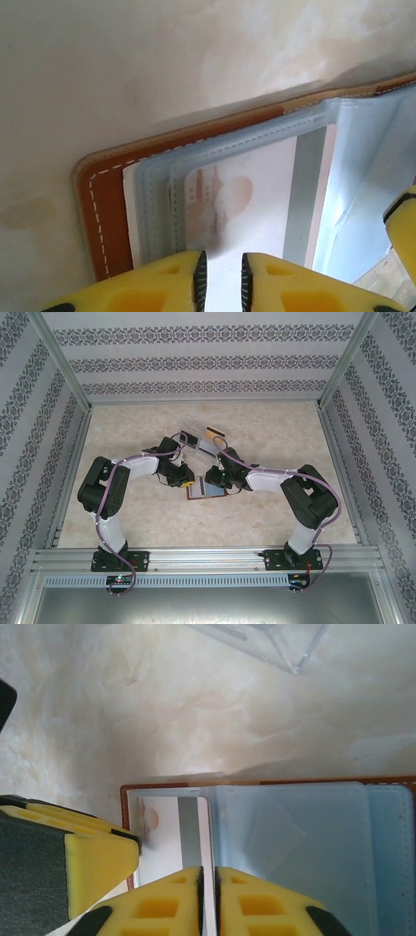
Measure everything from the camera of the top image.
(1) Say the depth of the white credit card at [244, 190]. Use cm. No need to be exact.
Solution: The depth is 10 centimeters.
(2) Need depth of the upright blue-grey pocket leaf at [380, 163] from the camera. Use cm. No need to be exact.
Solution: I'd say 14 centimeters.
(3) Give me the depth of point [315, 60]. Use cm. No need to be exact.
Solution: Looks like 10 centimeters.
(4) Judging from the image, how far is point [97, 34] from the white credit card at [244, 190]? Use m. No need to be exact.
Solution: 0.06 meters or so.
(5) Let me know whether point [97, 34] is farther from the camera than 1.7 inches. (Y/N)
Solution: Y
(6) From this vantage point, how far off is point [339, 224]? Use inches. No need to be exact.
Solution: Somewhere near 6 inches.
